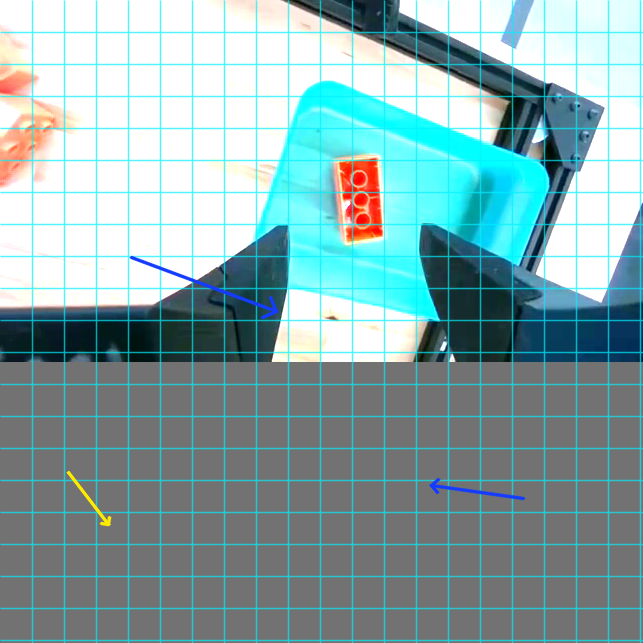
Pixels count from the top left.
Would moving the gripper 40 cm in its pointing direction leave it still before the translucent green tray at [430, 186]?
no
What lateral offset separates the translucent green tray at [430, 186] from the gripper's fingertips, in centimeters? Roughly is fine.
Something like 8 cm to the right.
